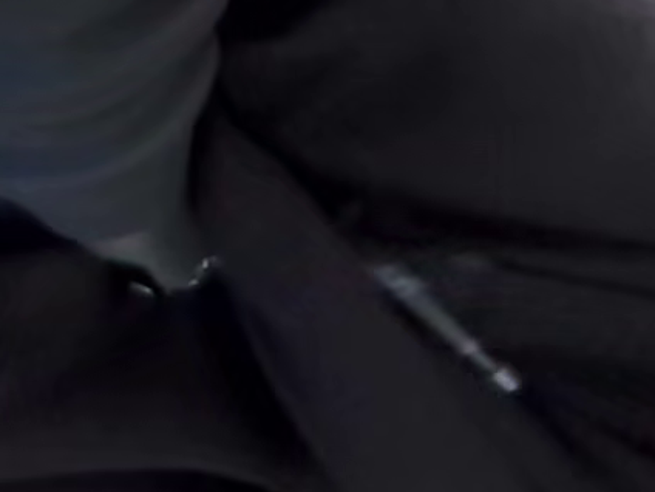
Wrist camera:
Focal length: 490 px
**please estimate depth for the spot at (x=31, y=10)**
4.9 cm

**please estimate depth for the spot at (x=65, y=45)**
5.3 cm

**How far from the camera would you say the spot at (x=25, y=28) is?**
5.0 cm

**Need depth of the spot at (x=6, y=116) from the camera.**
5.8 cm

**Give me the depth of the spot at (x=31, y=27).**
5.0 cm

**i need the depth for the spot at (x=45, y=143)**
6.2 cm

